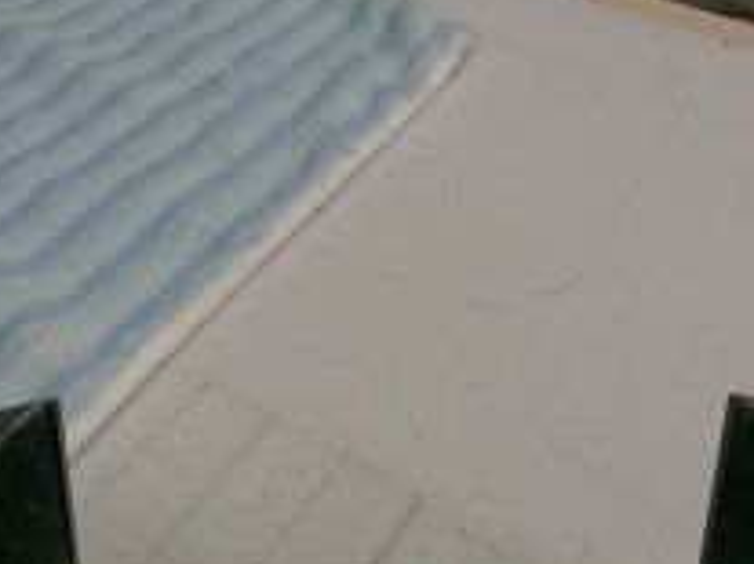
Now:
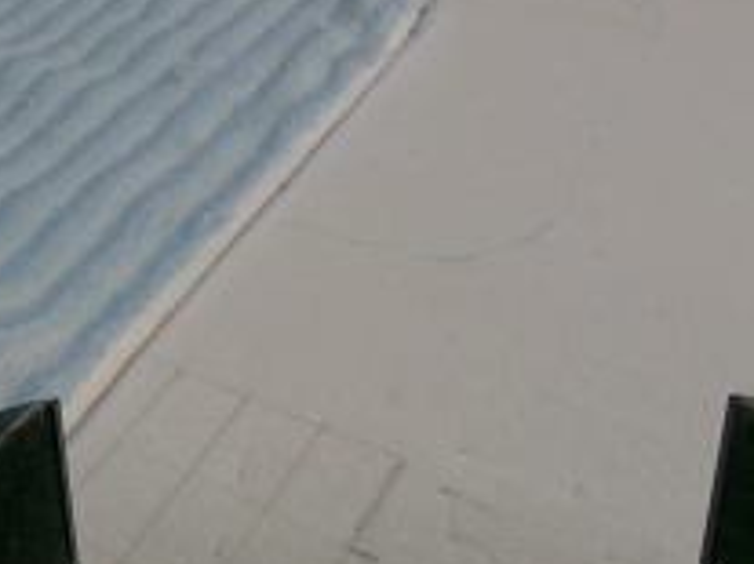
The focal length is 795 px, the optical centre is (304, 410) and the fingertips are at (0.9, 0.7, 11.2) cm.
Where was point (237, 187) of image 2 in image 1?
[274, 205]
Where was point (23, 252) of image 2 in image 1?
[57, 243]
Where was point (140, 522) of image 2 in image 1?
[160, 531]
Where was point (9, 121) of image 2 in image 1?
[47, 107]
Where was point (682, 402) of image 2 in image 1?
[688, 470]
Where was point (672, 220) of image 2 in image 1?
[689, 292]
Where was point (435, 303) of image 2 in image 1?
[460, 346]
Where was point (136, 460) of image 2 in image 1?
[159, 468]
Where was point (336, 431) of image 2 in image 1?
[358, 461]
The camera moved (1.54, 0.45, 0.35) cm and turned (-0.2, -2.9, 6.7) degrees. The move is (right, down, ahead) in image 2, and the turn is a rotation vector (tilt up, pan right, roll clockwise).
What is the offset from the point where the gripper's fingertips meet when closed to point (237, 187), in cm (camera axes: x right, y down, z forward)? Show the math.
Match in image 1: (274, 205)
Lens distortion: small
Without the rotation = (274, 205) rotated by (0.2, 2.9, -6.7) degrees = (290, 205)
Shift in x = 290 - 237 = 53 px
Pixels from centre = 290 - 304 = -14 px
Depth = (focal length * move right - pixels from centre * move ahead) / shift = (795 * 1.54 - (-14) * 0.35) / 53 = (1224.3 - (-4.9)) / 53 = 1229.2 / 53 = 23.2 cm
Right of the camera = (x - centre x) * depth / focal length = (237 - 304) * 23.2 / 795 = -2.0 cm
Down from the camera = (y - centre y) * depth / focal length = (187 - 410) * 23.2 / 795 = -6.5 cm
From the fingertips = (right, down, depth) - fingertips = (-2.0, -6.5, 23.2) - (0.9, 0.7, 11.2) = (-2.9, -7.2, 12.0) cm
Would closing now pinch that exact spot? no
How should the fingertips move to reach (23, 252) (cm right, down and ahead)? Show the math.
Match in image 1: (57, 243)
Lens distortion: small
Without the rotation = (57, 243) rotated by (0.2, 2.9, -6.7) degrees = (83, 270)
Shift in x = 83 - 23 = 60 px
Pixels from centre = 83 - 304 = -221 px
Depth = (focal length * move right - pixels from centre * move ahead) / shift = (795 * 1.54 - (-221) * 0.35) / 60 = (1224.3 - (-77.35)) / 60 = 1301.65 / 60 = 21.7 cm
Right of the camera = (x - centre x) * depth / focal length = (23 - 304) * 21.7 / 795 = -7.7 cm
Down from the camera = (y - centre y) * depth / focal length = (252 - 410) * 21.7 / 795 = -4.3 cm
From the fingertips = (right, down, depth) - fingertips = (-7.7, -4.3, 21.7) - (0.9, 0.7, 11.2) = (-8.6, -5.0, 10.5) cm
Would closing now pinch that exact spot? no
